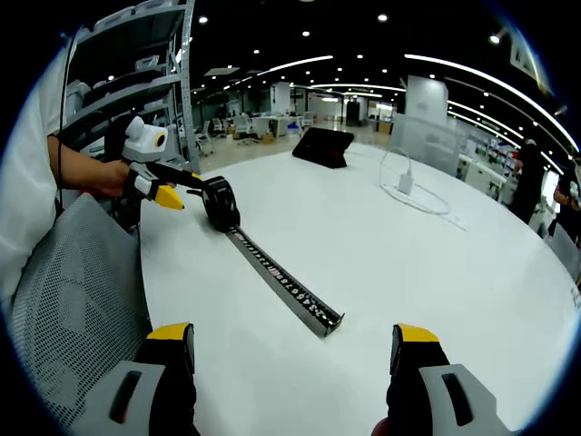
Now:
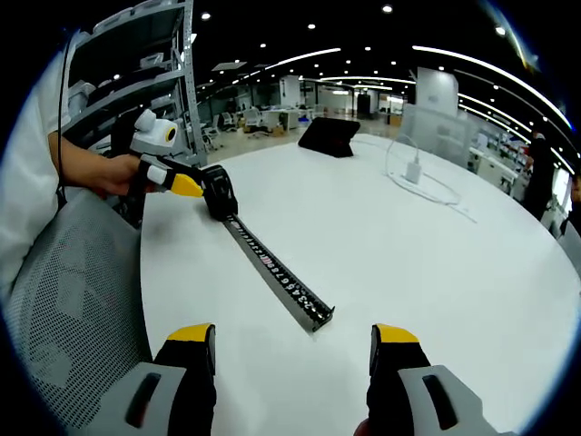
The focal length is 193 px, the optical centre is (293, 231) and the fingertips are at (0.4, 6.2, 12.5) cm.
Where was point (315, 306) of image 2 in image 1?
[325, 314]
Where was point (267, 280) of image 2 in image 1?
[277, 290]
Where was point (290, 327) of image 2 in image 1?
[302, 334]
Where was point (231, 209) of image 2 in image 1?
[233, 220]
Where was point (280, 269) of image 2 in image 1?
[288, 280]
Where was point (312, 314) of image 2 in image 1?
[324, 321]
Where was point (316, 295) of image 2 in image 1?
[325, 304]
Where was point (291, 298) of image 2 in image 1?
[303, 307]
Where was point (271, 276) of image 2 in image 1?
[281, 287]
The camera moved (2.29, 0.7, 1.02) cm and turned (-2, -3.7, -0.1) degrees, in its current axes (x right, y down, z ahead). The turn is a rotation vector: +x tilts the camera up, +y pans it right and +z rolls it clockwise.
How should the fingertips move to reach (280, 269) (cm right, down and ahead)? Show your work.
Same point in image 1: (288, 280)
Lens distortion: small
Corrected for the turn = (288, 280) rotated by (2, 3.7, 0.1) degrees = (300, 273)
Shift in x = 300 - 280 = 20 px
Pixels from centre = 300 - 293 = 7 px
Depth = (focal length · move right - pixels from centre · move ahead) / shift = (193 · 2.29 - 7 · 1.02) / 20 = (441.97 - 7.14) / 20 = 434.83 / 20 = 21.7 cm
Right of the camera = (x - centre x) · depth / focal length = (280 - 293) · 21.7 / 193 = -1.5 cm
Down from the camera = (y - centre y) · depth / focal length = (269 - 231) · 21.7 / 193 = 4.3 cm
Offset = (right, down, depth) - fingertips = (-1.5, 4.3, 21.7) - (0.4, 6.2, 12.5) = (-1.9, -1.9, 9.2) cm
Between the fingers? no
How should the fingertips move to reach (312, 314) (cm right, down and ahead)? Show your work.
Same point in image 1: (324, 321)
Lens distortion: small
Corrected for the turn = (324, 321) rotated by (2, 3.7, 0.1) degrees = (336, 314)
Shift in x = 336 - 312 = 24 px
Pixels from centre = 336 - 293 = 43 px
Depth = (focal length · move right - pixels from centre · move ahead) / shift = (193 · 2.29 - 43 · 1.02) / 24 = (441.97 - 43.86) / 24 = 398.11 / 24 = 16.6 cm
Right of the camera ≈ 1.8 cm
Down from the camera ≈ 7.8 cm
Offset = (right, down, depth) - fingertips = (1.8, 7.8, 16.6) - (0.4, 6.2, 12.5) = (1.4, 1.6, 4.1) cm
Between the fingers? no
